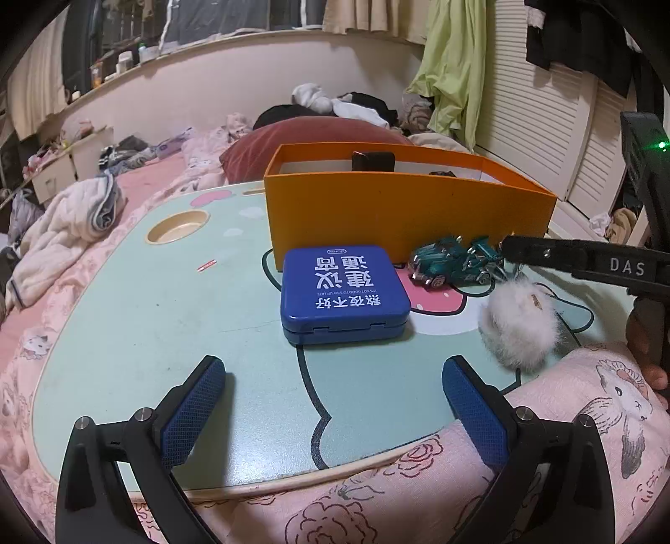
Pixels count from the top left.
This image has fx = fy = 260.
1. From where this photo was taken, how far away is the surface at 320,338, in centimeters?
11.9
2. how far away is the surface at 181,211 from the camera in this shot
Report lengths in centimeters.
27.7
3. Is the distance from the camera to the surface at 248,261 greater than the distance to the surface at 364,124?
no
